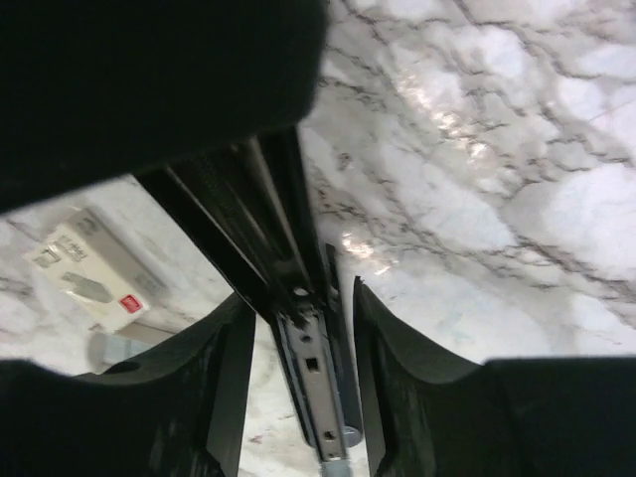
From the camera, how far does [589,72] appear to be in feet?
0.480

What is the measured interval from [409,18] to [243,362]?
5.36 inches

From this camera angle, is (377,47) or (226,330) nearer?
(226,330)

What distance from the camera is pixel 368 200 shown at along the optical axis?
0.565 ft

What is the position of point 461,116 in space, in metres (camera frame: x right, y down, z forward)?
(0.056, -0.050, 0.155)

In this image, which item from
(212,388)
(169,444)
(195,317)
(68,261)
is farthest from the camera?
(195,317)

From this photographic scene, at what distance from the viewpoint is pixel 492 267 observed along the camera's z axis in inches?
7.25

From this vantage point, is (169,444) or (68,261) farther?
(68,261)

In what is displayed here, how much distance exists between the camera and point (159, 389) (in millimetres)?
64

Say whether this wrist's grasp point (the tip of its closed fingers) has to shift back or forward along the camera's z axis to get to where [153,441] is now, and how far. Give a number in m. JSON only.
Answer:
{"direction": "back", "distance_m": 0.086}

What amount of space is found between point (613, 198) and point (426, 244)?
3.22 inches

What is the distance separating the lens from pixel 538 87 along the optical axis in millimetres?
150

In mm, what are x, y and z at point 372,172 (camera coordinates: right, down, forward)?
(22, -29, 167)

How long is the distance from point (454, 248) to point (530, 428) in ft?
0.498

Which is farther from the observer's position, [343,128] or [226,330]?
[343,128]

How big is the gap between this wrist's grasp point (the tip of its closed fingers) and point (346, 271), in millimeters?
43

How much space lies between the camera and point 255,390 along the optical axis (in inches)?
8.83

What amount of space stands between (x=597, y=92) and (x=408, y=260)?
0.328 feet

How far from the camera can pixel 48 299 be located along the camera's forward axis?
20.3 cm

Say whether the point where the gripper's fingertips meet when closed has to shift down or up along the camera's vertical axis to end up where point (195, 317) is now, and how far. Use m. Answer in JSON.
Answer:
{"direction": "down", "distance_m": 0.021}

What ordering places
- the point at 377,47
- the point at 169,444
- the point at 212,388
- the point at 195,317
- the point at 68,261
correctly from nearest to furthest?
the point at 169,444 < the point at 212,388 < the point at 377,47 < the point at 68,261 < the point at 195,317

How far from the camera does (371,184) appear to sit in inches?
6.65

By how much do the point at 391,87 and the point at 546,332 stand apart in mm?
147

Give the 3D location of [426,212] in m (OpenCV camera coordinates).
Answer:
(0.047, -0.013, 0.173)

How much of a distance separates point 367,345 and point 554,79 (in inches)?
4.87

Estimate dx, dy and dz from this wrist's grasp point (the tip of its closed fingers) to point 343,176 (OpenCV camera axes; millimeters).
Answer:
(16, -47, 19)

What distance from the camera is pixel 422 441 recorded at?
62mm
